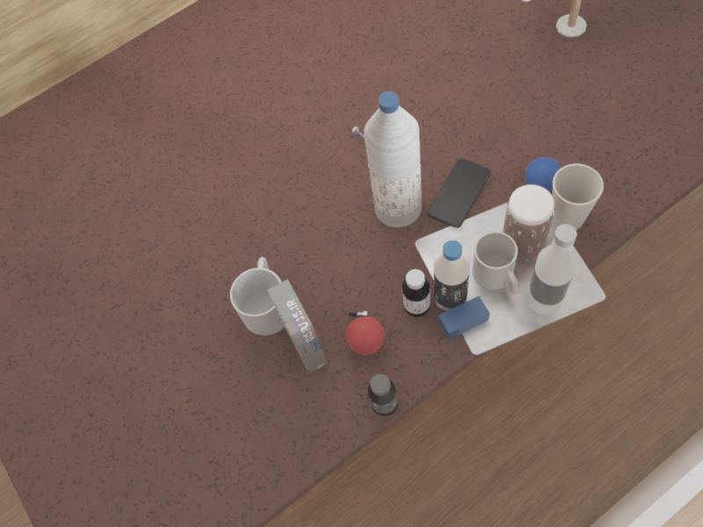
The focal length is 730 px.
What is the distance between the bottle at pixel x=451, y=276 and the block at pixel x=463, y=317, measured point to point (feet)?
approx 0.4 feet
Report the depth value at the block at pixel x=463, y=317. Report lengths in feet.
About 4.0 feet.
Give me the depth of the mug at pixel x=496, y=256. Report lengths in feet.
That's 4.2 feet.
Estimate depth: the surface at x=525, y=223. Report lengths in feet.
Roughly 3.9 feet from the viewpoint.
